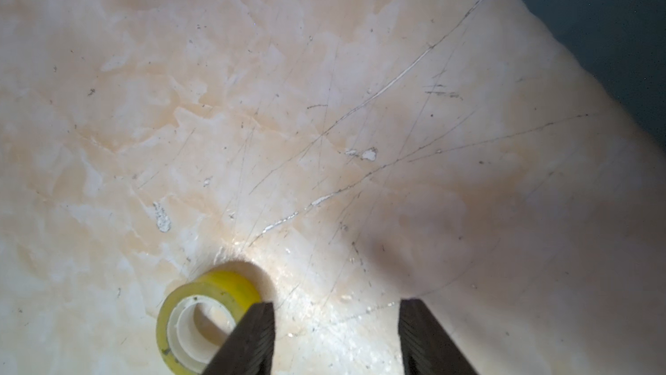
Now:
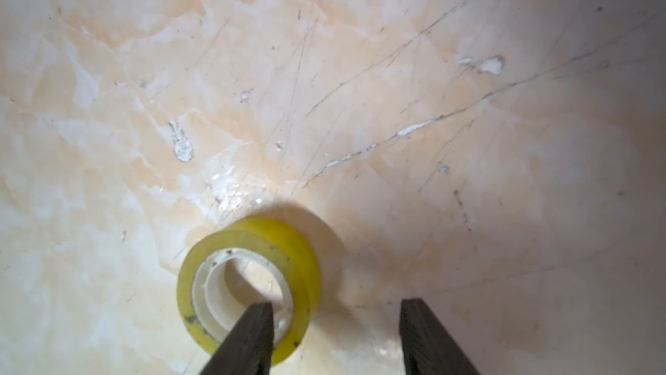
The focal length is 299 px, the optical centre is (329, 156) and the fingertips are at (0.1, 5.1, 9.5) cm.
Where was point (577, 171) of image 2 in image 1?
[430, 223]
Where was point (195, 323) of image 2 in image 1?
[169, 354]
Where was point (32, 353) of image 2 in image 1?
out of view
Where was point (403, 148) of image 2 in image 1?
[316, 213]
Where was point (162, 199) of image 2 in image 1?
[148, 261]
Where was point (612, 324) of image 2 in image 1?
[467, 334]
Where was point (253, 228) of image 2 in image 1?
[210, 279]
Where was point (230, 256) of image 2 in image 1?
[196, 302]
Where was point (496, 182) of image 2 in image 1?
[379, 234]
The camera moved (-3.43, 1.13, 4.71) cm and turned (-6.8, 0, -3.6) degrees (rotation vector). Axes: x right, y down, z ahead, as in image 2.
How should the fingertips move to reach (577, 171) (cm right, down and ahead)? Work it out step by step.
Match in image 1: (430, 223)
Lens distortion: small
Without the rotation = (430, 223) rotated by (6.8, 0, 3.6) degrees = (425, 193)
Disparity in x = 425 - 577 = -152 px
Pixels from centre = 425 - 329 = 96 px
Depth = (focal length * move right - pixels from centre * move ahead) / disparity = (299 * (-3.43) - 96 * 4.71) / (-152) = (-1025.57 - 452.16) / (-152) = -1477.73 / (-152) = 9.7 cm
Right of the camera = (x - centre x) * depth / focal length = (577 - 329) * 9.7 / 299 = 8.0 cm
Down from the camera = (y - centre y) * depth / focal length = (171 - 156) * 9.7 / 299 = 0.5 cm
Offset = (right, down, depth) - fingertips = (8.0, 0.5, 9.7) - (0.1, 5.1, 9.5) = (7.9, -4.6, 0.2) cm
Between the fingers? no
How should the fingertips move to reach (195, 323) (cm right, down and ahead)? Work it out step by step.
Match in image 1: (169, 354)
Lens distortion: small
Without the rotation = (169, 354) rotated by (6.8, 0, 3.6) degrees = (169, 297)
Disparity in x = 169 - 195 = -26 px
Pixels from centre = 169 - 329 = -160 px
Depth = (focal length * move right - pixels from centre * move ahead) / disparity = (299 * (-3.43) - (-160) * 4.71) / (-26) = (-1025.57 - (-753.6)) / (-26) = -271.97 / (-26) = 10.5 cm
Right of the camera ≈ -4.8 cm
Down from the camera ≈ 5.4 cm
Offset = (right, down, depth) - fingertips = (-4.8, 5.4, 10.5) - (0.1, 5.1, 9.5) = (-4.9, 0.3, 1.0) cm
Between the fingers? maybe
